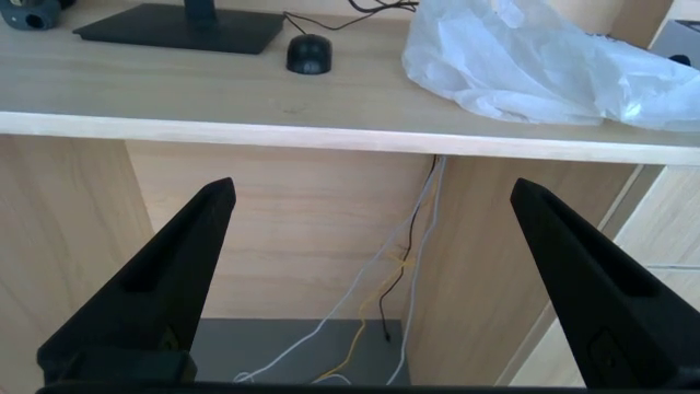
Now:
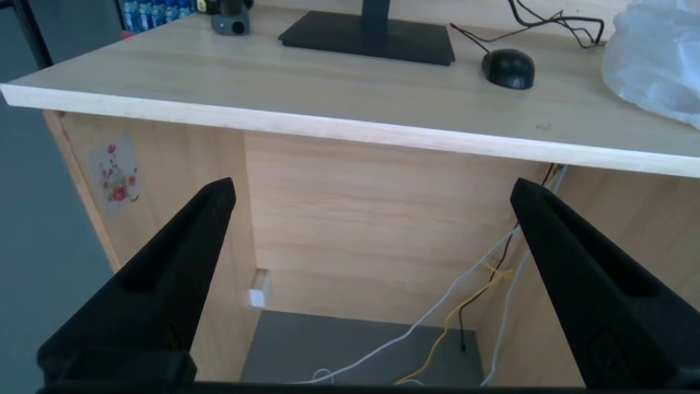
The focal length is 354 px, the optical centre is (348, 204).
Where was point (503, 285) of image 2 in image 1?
[414, 273]
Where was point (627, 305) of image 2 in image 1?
on the gripper
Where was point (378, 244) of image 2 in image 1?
[285, 241]
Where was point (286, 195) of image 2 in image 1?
[179, 197]
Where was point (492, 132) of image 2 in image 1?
[218, 118]
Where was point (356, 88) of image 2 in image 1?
[115, 79]
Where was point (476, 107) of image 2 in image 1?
[233, 94]
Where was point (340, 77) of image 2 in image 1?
[112, 69]
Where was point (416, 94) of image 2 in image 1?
[179, 83]
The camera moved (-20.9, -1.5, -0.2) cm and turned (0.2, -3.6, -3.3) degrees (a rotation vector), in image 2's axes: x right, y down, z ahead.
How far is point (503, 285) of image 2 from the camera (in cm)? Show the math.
Same point in image 1: (414, 273)
Lens distortion: small
Corrected for the turn = (414, 273) rotated by (-0.2, 3.6, 3.3) degrees = (433, 280)
Parallax in x = 433 - 503 = -70 px
Pixels from centre = 433 - 348 = 85 px
Depth = (focal length * move right - pixels from centre * move ahead) / parallax = (354 * (-20.9) - 85 * (-0.2)) / (-70) = (-7398.6 - (-17)) / (-70) = -7381.6 / (-70) = 105.5 cm
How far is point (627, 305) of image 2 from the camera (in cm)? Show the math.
Same point in image 1: it moves with the camera, so can't triangulate
Depth: about 7.6 cm
